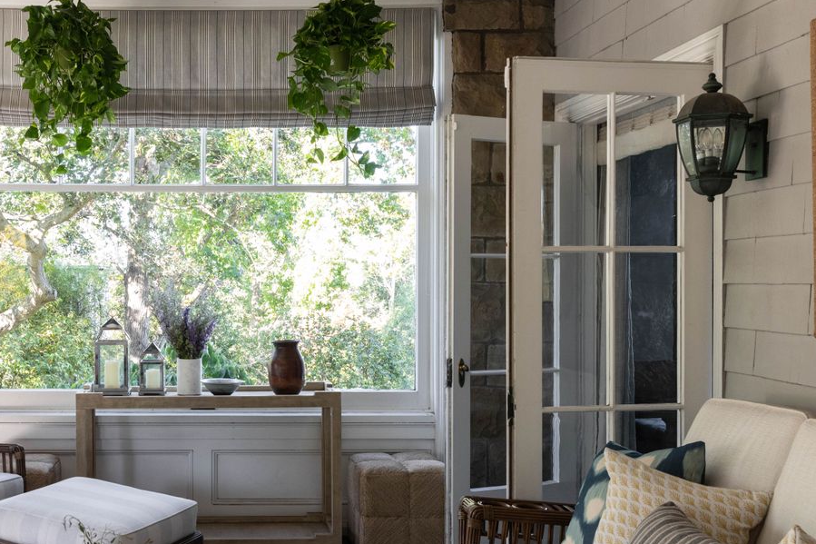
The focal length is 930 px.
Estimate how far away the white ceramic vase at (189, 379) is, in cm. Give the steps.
Opposite edges: (189, 359), (189, 396)
Actual size ≈ 17.6 cm
Size in the image = 396 - 359 = 37 px
Depth = focal length · actual size / size in the image = 930 · 17.6 / 37 = 442.4 cm
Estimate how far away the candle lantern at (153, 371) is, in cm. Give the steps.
Opposite edges: (152, 341), (151, 395)
Actual size ≈ 25.7 cm
Size in the image = √((152 - 151)² + (395 - 341)²) = 54 px
Depth = focal length · actual size / size in the image = 930 · 25.7 / 54 = 442.6 cm
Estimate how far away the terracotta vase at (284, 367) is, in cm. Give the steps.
Opposite edges: (286, 339), (286, 395)
Actual size ≈ 26.5 cm
Size in the image = 395 - 339 = 56 px
Depth = focal length · actual size / size in the image = 930 · 26.5 / 56 = 440.1 cm
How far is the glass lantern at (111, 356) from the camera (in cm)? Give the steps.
Opposite edges: (111, 317), (111, 394)
Actual size ≈ 37.3 cm
Size in the image = 394 - 317 = 77 px
Depth = focal length · actual size / size in the image = 930 · 37.3 / 77 = 450.5 cm
